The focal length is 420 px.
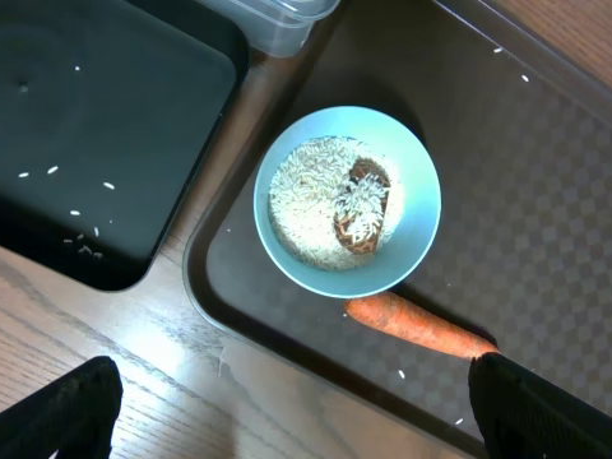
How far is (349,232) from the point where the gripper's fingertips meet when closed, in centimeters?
19.3

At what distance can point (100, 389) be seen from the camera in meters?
0.085

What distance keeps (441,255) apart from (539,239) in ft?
0.273

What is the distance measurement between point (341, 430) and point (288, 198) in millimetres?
184

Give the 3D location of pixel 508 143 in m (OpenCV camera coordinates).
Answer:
(0.157, -0.067, 0.324)

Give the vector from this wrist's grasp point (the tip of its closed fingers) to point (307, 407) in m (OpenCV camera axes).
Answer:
(0.004, 0.102, 0.220)

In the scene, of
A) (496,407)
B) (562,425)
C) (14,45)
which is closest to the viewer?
(562,425)

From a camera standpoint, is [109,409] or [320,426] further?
[320,426]

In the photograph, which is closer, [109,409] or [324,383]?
[109,409]

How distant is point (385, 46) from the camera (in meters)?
0.307

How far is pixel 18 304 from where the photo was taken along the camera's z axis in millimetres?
282

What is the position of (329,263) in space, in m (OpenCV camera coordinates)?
(0.016, 0.024, 0.292)

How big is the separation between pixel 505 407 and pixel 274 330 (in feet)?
0.775

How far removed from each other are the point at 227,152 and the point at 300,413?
0.667 ft

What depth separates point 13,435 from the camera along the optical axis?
6.0 centimetres

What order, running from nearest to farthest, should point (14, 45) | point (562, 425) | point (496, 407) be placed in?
point (562, 425) → point (496, 407) → point (14, 45)

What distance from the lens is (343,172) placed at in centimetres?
28.8

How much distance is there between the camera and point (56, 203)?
28.0 centimetres

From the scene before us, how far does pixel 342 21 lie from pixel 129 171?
0.187m

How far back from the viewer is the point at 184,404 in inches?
11.88

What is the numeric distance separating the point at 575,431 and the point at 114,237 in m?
0.285

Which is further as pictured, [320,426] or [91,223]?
[320,426]

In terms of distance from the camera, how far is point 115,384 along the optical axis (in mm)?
93

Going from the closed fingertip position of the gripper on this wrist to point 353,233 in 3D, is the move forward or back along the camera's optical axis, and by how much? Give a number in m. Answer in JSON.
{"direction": "forward", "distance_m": 0.188}

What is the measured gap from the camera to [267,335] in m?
0.306

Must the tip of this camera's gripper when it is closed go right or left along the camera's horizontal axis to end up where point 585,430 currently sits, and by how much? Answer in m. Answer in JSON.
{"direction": "right", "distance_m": 0.045}

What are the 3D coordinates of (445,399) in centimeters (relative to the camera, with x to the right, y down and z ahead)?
(11.0, 13.4, 32.8)
